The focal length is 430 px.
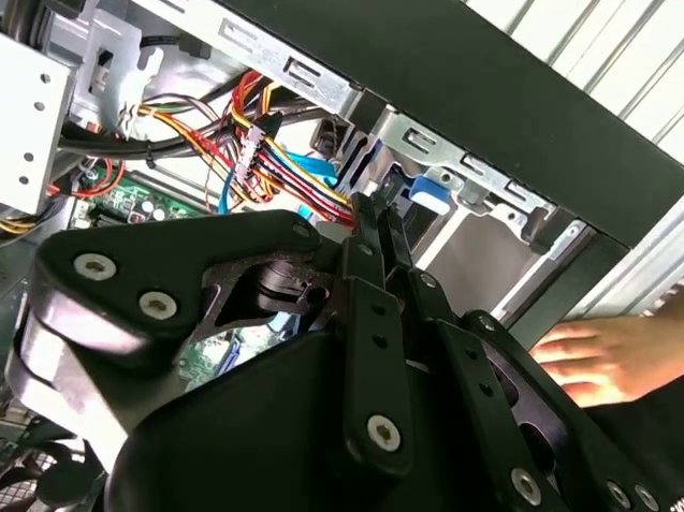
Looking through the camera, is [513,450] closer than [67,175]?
Yes

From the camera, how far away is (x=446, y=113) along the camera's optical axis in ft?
0.468

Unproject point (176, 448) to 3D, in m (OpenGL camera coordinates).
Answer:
(-0.022, -0.026, -0.056)

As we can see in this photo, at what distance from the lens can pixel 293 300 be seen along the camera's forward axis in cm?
11.2

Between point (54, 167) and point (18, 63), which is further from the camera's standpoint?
point (54, 167)

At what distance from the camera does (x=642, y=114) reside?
326 millimetres

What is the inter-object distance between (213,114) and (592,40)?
10.57 inches

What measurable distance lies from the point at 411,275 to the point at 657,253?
381 mm

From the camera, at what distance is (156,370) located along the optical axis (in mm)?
71

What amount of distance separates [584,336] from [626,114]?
8.24 inches

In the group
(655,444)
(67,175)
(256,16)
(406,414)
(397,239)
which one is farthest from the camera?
(655,444)

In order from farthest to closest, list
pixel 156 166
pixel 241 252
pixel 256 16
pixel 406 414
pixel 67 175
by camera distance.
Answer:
pixel 156 166 > pixel 67 175 > pixel 256 16 > pixel 241 252 > pixel 406 414

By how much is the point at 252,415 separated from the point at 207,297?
0.034 meters

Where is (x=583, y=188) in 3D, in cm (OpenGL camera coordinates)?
(9.2, 2.6, -16.0)

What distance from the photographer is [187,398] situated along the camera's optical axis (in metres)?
0.065

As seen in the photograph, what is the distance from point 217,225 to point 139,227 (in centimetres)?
1.8

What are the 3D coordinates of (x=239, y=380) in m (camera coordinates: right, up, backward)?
(-0.017, -0.021, -0.071)

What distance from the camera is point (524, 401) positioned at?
10.5cm

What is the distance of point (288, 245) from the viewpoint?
107 mm

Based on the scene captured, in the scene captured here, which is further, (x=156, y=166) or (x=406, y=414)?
(x=156, y=166)

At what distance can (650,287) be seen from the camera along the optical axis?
1.355 ft

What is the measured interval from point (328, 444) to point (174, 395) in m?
0.027

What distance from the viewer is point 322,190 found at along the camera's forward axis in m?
0.156
